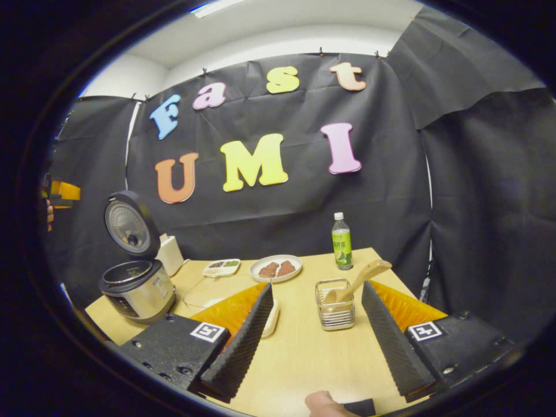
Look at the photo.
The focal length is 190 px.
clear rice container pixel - No clear rice container visible.
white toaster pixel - No white toaster visible.
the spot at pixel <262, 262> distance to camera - 71.3 centimeters.
